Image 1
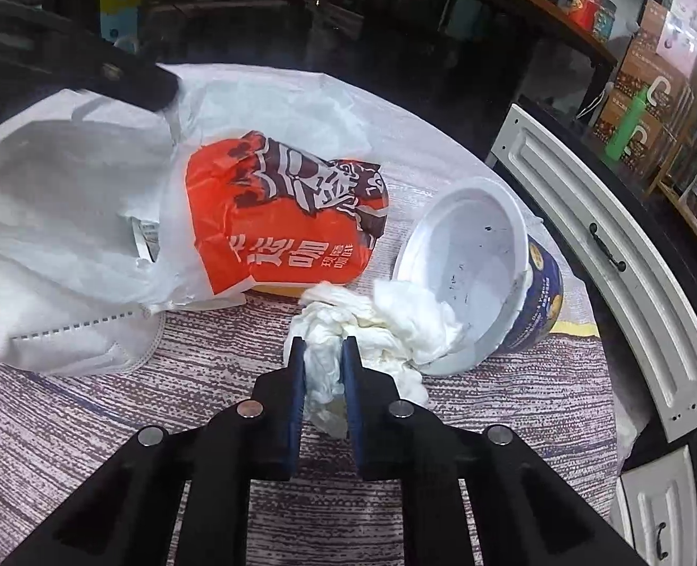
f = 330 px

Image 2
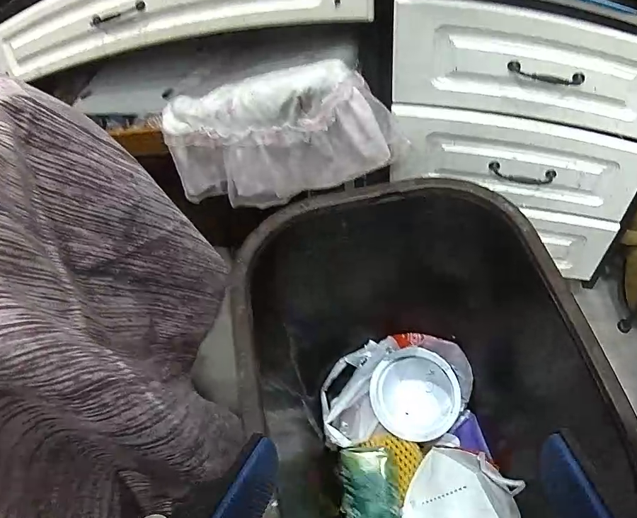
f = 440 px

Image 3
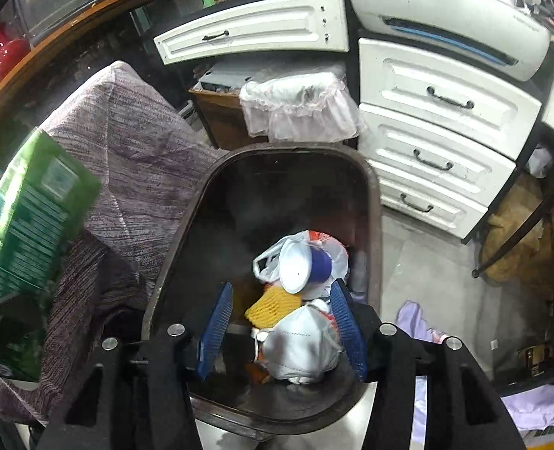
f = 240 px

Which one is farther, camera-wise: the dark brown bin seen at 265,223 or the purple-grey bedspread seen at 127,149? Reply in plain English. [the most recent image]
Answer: For the dark brown bin seen at 265,223 versus the purple-grey bedspread seen at 127,149, the deeper object is the dark brown bin.
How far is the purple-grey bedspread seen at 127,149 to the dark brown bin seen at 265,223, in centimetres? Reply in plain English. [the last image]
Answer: The straight-line distance between the purple-grey bedspread seen at 127,149 and the dark brown bin seen at 265,223 is 23.3 cm.
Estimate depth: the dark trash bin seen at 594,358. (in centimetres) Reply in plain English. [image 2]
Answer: The distance between the lens and the dark trash bin seen at 594,358 is 19.5 cm.
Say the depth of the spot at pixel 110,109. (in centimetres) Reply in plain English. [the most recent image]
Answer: Looking through the camera, the spot at pixel 110,109 is about 18.9 cm away.
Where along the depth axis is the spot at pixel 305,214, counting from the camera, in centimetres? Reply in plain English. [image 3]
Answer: Relative to the camera, the spot at pixel 305,214 sits at a depth of 35.4 cm.
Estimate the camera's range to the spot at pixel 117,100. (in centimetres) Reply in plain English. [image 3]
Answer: The distance from the camera to the spot at pixel 117,100 is 19.7 cm.
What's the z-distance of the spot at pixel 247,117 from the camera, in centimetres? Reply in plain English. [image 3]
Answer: The spot at pixel 247,117 appears at a camera distance of 69.8 cm.
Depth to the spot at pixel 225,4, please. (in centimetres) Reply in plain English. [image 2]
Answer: The spot at pixel 225,4 sits 49.4 cm from the camera.
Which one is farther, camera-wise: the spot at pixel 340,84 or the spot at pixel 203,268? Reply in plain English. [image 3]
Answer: Between the spot at pixel 340,84 and the spot at pixel 203,268, the more distant from the lens is the spot at pixel 340,84.
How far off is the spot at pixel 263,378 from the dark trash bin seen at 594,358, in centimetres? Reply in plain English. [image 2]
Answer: Measured point to point, the dark trash bin seen at 594,358 and the spot at pixel 263,378 are 18.1 cm apart.
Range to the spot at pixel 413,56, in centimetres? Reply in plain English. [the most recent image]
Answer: The camera is separated from the spot at pixel 413,56 by 31.5 cm.
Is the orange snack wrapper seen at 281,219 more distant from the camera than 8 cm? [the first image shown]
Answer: Yes.
